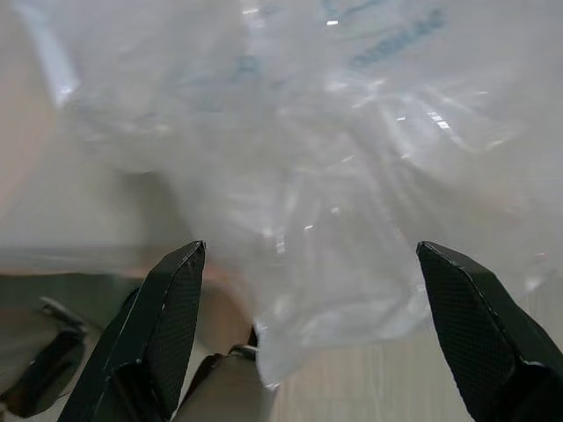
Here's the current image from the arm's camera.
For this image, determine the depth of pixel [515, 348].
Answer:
66mm
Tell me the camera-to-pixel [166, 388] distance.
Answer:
74mm
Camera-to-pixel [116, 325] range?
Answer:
71mm
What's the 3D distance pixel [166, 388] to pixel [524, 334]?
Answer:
72mm
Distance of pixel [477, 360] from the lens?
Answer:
78mm
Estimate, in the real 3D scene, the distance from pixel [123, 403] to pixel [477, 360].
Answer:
73mm
